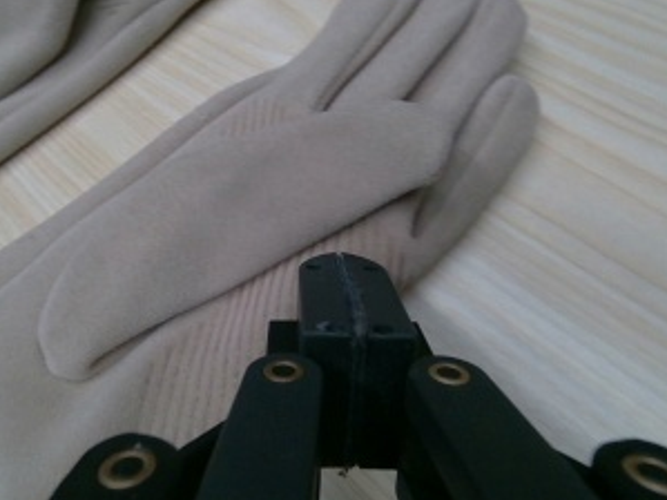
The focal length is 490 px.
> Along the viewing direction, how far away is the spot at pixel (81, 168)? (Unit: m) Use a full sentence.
Along the camera's viewing axis, the spot at pixel (81, 168) is 0.15 m out.
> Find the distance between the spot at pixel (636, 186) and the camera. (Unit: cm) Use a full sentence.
The camera sees the spot at pixel (636, 186) at a depth of 13 cm.
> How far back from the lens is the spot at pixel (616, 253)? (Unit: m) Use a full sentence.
The distance between the lens and the spot at pixel (616, 253) is 0.13 m.
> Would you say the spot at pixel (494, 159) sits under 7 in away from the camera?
Yes
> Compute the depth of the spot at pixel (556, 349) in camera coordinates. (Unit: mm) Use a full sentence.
The spot at pixel (556, 349) lies at roughly 117 mm from the camera.
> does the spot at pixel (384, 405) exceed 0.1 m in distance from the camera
No
